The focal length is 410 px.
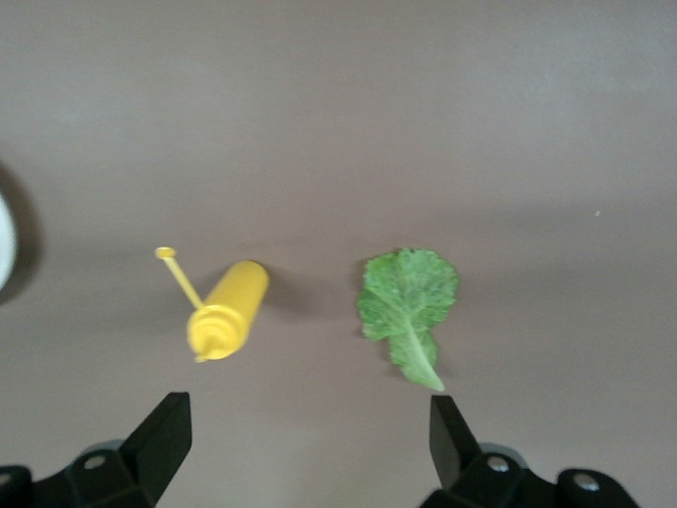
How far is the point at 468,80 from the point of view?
42.6 cm

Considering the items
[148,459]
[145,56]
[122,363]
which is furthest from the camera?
[122,363]

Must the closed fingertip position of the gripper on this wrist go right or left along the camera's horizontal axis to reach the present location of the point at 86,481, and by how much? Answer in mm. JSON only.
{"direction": "left", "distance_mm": 51}

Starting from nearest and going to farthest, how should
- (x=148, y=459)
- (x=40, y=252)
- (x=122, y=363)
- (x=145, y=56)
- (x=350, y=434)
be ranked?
(x=148, y=459) → (x=145, y=56) → (x=40, y=252) → (x=122, y=363) → (x=350, y=434)

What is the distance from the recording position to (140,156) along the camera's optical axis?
0.436 m

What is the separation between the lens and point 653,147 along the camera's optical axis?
449mm

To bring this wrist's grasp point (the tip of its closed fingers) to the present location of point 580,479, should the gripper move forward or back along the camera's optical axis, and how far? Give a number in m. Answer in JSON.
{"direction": "back", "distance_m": 0.068}

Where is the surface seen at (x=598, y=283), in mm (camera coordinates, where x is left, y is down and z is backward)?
(-309, 33, -488)

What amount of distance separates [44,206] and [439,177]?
0.436 metres

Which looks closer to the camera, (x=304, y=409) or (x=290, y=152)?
(x=290, y=152)

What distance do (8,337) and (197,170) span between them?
309 millimetres

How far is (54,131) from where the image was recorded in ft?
1.402

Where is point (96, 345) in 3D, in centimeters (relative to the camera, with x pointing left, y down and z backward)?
(29.5, 10.9, -49.0)

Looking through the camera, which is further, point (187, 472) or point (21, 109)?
point (187, 472)

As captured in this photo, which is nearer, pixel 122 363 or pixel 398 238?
pixel 398 238

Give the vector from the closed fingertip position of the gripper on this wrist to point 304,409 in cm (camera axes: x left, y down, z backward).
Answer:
(3.6, 13.6, -35.7)

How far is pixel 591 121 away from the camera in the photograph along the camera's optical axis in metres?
0.440

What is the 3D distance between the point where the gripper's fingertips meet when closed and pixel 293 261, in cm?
31.4

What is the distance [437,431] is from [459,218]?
1.163 ft

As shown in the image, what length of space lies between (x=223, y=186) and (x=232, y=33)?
0.506 ft

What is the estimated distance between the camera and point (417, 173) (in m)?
0.449

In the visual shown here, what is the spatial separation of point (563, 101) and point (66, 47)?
516 millimetres

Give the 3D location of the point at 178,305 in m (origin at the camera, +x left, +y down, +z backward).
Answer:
(0.192, 0.058, -0.480)

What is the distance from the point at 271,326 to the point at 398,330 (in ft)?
0.494

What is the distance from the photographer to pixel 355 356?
0.504 m

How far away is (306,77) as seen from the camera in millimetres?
421

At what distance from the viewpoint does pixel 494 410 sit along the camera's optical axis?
0.529 meters
